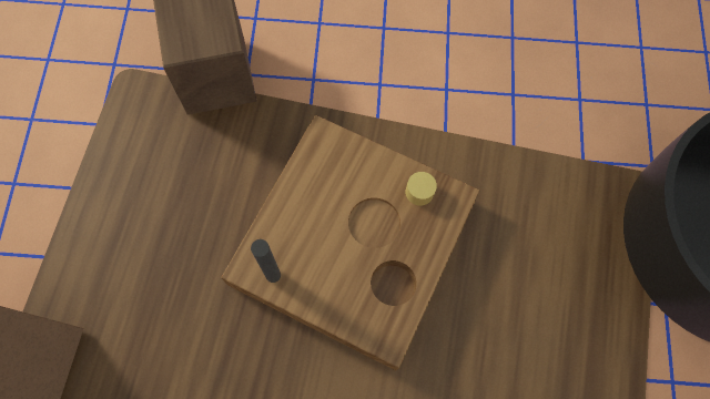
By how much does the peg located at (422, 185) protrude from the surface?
1.1cm.
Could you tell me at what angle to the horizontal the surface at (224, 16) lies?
0 deg.
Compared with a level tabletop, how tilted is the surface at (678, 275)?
89 deg.
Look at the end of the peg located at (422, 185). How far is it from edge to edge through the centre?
1.6cm.
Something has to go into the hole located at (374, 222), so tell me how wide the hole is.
3.0cm.
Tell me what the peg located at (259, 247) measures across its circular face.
0.8cm.
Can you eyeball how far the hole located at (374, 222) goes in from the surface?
0.3cm.
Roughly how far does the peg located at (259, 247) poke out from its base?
5.8cm.
